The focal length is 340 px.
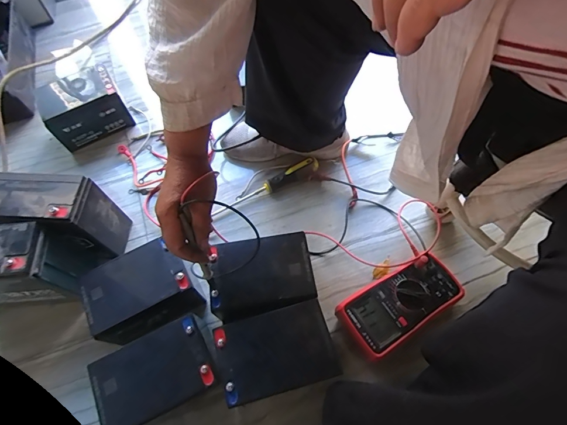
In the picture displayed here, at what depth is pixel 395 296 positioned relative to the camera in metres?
0.545

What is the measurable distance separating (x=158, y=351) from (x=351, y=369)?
0.292m

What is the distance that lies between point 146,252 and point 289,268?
0.725 feet

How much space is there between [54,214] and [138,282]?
153 mm

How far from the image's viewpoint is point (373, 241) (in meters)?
0.641

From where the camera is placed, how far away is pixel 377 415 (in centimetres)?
27.9

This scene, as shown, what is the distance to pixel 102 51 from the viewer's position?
896 millimetres

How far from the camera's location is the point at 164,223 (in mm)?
390

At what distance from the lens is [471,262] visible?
24.63 inches

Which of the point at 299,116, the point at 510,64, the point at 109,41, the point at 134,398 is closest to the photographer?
the point at 510,64

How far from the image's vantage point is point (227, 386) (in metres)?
0.438

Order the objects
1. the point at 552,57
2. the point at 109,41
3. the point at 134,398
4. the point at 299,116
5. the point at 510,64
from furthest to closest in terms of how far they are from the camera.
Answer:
1. the point at 109,41
2. the point at 299,116
3. the point at 134,398
4. the point at 510,64
5. the point at 552,57

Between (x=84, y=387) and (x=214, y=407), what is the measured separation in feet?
0.695

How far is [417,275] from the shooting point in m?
0.567

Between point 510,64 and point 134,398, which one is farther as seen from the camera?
point 134,398

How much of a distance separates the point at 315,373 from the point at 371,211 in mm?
326

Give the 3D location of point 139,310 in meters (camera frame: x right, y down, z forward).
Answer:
(-0.206, 0.139, 0.477)

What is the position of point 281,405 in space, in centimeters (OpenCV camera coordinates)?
(-0.4, 29.2, 52.1)

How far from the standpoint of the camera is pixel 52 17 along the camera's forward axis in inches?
37.66

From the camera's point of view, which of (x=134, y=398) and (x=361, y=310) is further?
(x=361, y=310)

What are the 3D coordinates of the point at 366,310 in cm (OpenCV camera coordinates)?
(12.6, 15.1, 53.7)

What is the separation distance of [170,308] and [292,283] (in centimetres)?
19.7

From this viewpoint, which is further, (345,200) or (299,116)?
(345,200)
